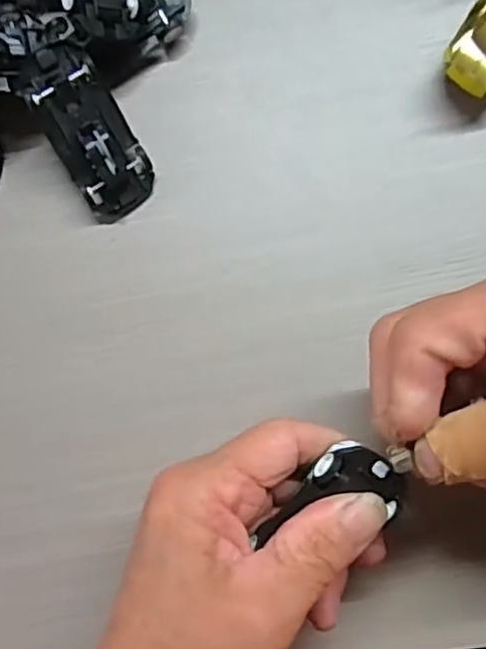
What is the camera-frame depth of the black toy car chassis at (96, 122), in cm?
26.2
